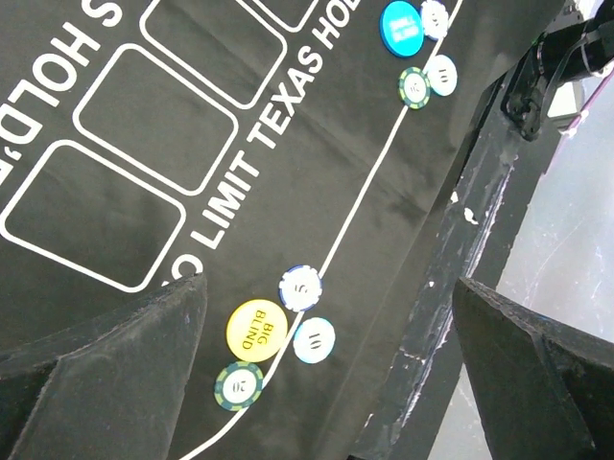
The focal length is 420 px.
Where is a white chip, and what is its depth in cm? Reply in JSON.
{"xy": [300, 283], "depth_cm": 35.5}
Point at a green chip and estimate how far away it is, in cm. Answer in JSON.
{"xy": [238, 385], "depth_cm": 33.1}
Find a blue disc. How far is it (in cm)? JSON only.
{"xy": [402, 31], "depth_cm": 39.2}
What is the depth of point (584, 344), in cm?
8.5
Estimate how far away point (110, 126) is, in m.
0.274
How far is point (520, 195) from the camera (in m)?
0.507
